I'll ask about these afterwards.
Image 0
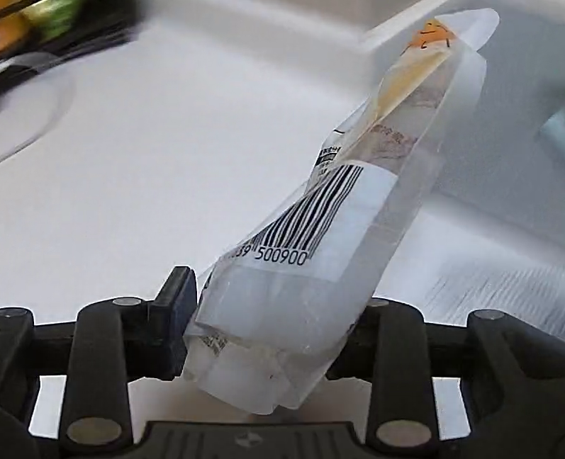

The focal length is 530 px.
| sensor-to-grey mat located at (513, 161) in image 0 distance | 32 centimetres |
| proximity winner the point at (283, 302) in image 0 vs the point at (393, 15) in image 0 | the point at (283, 302) in image 0 |
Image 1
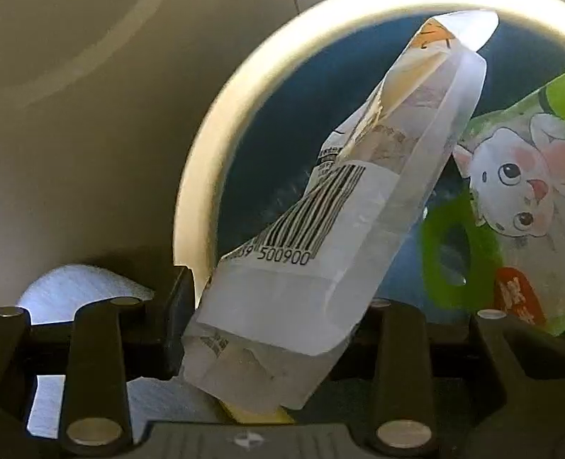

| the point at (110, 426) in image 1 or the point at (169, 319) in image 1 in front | the point at (110, 426) in image 1 |
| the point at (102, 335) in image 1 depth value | 9 centimetres |
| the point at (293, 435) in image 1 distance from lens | 6 centimetres |
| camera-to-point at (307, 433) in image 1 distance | 7 centimetres |
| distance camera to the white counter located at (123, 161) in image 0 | 37 centimetres |
